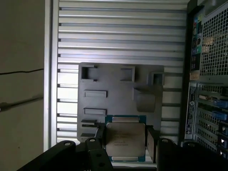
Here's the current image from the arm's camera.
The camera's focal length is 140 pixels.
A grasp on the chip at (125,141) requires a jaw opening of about 4.3 centimetres.
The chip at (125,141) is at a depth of 15.4 centimetres.
